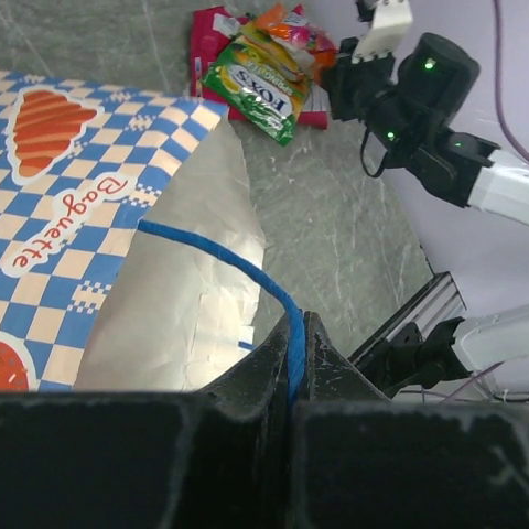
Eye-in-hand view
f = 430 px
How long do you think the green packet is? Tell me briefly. 129 millimetres, roughly.
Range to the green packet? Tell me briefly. About 574 millimetres from the camera.
